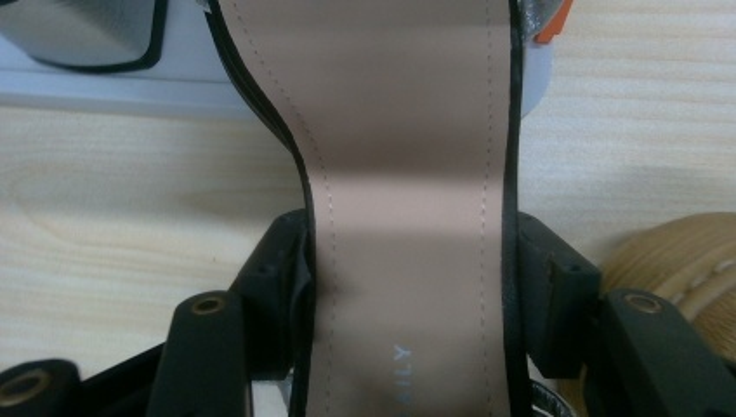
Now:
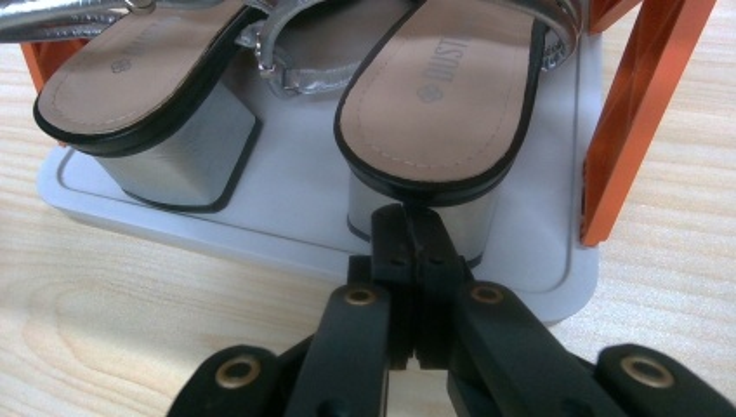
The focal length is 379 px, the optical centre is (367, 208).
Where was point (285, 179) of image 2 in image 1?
hidden
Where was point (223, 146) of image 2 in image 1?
out of view
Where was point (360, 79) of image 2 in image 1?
out of view
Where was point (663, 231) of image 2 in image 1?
[616, 19]
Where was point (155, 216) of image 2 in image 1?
[82, 83]
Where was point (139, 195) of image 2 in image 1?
[53, 60]
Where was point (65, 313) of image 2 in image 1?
[28, 200]
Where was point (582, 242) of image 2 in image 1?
[537, 41]
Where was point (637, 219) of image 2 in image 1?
[592, 9]
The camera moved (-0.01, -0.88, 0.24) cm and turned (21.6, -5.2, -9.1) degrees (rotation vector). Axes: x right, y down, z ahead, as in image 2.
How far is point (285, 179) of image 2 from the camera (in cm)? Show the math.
Match in image 1: hidden, so can't triangulate
Depth by eye: about 16.0 cm
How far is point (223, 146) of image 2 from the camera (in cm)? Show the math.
Match in image 1: out of view, so can't triangulate
Depth by eye: about 15.0 cm
